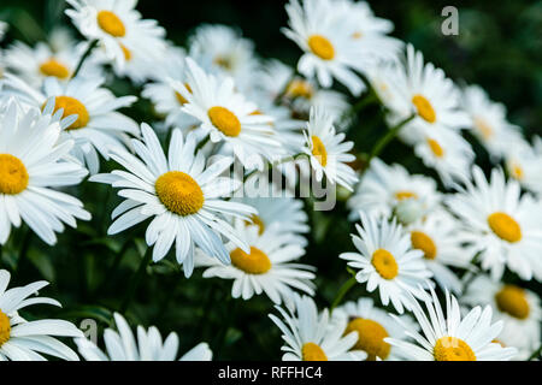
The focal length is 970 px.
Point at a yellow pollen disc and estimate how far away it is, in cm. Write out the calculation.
Pixel: (180, 193)
Opposite edges: (159, 177), (200, 207)
Span in pixels = √((200 - 159)² + (207 - 177)²) = 51 px
True span ≈ 2.0 cm
Depth = focal length × true span / span in pixels = 970 × 2.0 / 51 = 38.0 cm
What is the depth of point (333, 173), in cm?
40.8
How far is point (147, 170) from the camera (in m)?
0.382
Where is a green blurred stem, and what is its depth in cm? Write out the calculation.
Pixel: (136, 279)
Opposite edges: (121, 313), (151, 248)
Span in pixels = √((151 - 121)² + (313 - 248)²) = 72 px
True span ≈ 2.9 cm
Depth = focal length × true span / span in pixels = 970 × 2.9 / 72 = 39.1 cm
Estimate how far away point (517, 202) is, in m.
0.510
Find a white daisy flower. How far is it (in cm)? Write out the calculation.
Pixel: (175, 197)
Opposite edges: (113, 147), (247, 252)
Span in pixels = √((247 - 113)² + (252 - 147)²) = 170 px
True span ≈ 6.6 cm
Depth = focal length × true span / span in pixels = 970 × 6.6 / 170 = 37.7 cm
